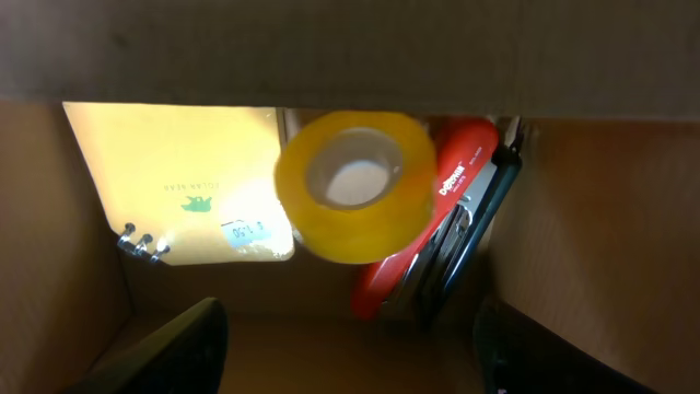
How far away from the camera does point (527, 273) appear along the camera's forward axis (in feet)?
0.45

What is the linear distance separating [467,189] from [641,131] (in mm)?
60

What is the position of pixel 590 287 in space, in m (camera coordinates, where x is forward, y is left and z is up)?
(0.103, -0.071, -0.027)

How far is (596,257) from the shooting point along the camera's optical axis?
10.1cm

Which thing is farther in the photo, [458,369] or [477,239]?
[458,369]

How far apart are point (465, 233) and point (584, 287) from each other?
2.02 inches

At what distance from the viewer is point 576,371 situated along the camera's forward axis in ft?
0.20

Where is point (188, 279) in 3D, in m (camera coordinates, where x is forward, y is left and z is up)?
(0.182, 0.081, -0.043)

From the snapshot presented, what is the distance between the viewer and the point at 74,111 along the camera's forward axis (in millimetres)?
136

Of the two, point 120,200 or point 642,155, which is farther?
point 120,200

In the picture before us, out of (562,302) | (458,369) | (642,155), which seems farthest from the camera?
(458,369)

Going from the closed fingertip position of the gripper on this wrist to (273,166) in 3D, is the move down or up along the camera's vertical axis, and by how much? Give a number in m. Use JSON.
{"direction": "up", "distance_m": 0.046}

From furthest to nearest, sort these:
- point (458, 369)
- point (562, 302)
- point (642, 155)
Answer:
point (458, 369)
point (562, 302)
point (642, 155)

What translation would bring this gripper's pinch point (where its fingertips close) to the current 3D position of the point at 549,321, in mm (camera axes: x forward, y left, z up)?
(26, -70, -8)

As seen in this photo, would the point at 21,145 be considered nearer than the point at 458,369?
Yes

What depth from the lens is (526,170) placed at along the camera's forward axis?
0.461ft

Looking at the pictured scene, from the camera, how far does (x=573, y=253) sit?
0.362 feet

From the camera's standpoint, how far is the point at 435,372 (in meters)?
0.17

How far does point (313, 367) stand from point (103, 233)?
0.385 ft

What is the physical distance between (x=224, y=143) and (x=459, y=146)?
3.57 inches

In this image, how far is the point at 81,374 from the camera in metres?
0.15

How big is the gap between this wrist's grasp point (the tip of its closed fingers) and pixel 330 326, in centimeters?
10.0

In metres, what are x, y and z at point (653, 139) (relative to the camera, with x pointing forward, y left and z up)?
(0.084, -0.073, 0.013)

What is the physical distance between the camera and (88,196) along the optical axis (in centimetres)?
15.4

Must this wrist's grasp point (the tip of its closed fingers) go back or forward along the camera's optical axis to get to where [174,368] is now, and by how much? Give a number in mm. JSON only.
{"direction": "back", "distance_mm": 22}

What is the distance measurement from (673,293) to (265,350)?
158mm

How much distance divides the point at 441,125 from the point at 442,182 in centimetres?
2.4
